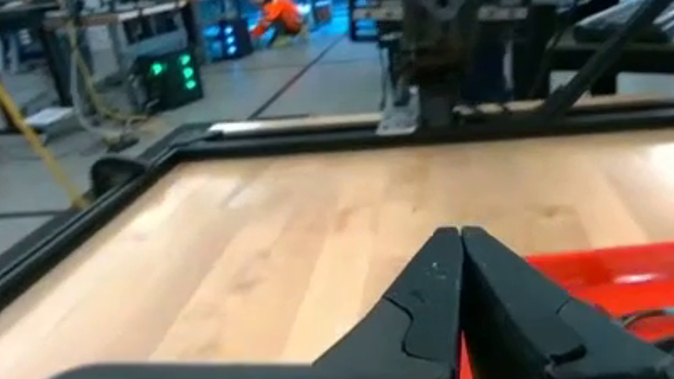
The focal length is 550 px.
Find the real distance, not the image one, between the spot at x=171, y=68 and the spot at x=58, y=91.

2.9 feet

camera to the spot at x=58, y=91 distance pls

15.3 feet

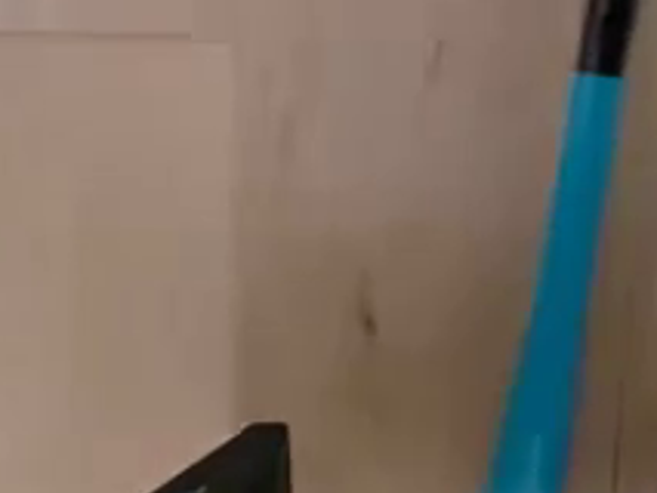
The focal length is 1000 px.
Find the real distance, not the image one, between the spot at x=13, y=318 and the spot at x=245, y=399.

0.1 feet

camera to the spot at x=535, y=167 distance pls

0.3 feet

